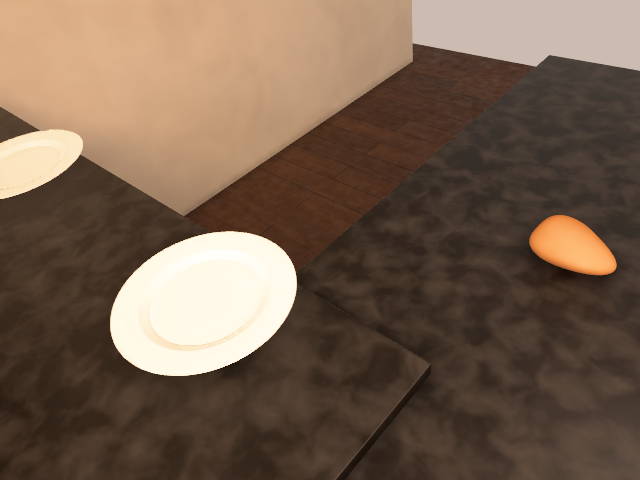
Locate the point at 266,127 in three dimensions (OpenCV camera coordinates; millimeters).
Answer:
(-276, -580, 2654)

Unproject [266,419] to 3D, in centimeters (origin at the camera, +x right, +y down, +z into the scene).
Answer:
(-6.4, 21.4, 61.4)

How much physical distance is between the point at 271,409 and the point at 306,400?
4.4 centimetres

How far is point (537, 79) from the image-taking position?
1179mm

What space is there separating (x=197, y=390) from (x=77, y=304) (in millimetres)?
282

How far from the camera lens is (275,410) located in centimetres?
62.1

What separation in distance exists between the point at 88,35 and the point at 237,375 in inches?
64.91

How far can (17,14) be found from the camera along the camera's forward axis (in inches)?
65.15

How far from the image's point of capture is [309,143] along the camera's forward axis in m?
2.815

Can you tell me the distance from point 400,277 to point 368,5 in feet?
8.232

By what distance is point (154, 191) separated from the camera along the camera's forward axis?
2296 millimetres

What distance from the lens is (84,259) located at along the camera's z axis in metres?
0.884

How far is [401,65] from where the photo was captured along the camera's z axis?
3.332 m

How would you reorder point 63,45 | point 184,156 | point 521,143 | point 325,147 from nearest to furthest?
point 521,143, point 63,45, point 184,156, point 325,147

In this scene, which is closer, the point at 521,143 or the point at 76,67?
the point at 521,143

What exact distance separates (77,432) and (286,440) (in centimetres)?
26.5

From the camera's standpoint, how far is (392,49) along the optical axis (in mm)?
3197

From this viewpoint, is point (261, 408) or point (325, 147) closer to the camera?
point (261, 408)

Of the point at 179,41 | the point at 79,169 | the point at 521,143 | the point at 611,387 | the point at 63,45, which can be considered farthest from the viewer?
the point at 179,41

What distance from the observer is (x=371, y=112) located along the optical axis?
2.977m

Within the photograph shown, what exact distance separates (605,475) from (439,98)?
2707 mm

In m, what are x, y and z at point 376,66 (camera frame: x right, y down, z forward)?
(0.345, -1.059, 3.142)

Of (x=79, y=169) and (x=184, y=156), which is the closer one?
(x=79, y=169)
